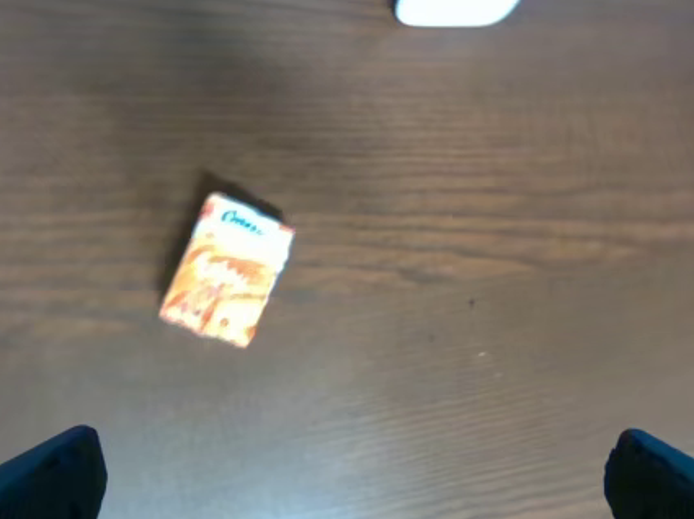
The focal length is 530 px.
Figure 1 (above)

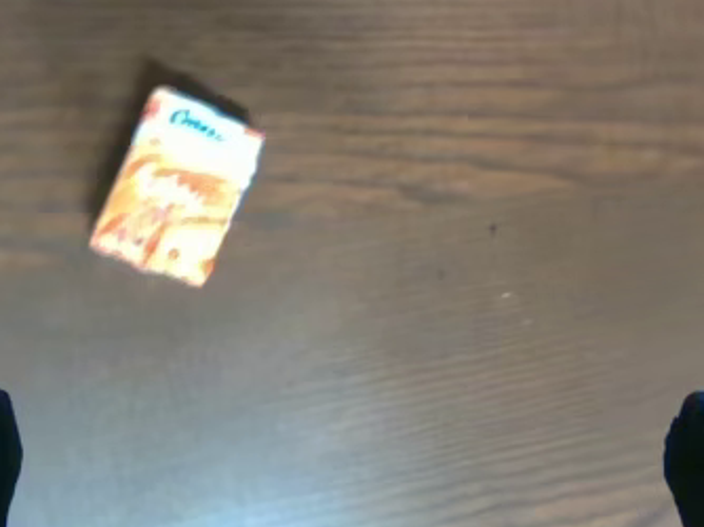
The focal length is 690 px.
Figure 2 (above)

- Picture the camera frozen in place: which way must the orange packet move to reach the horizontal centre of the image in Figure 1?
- right
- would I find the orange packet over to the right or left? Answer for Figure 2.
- left
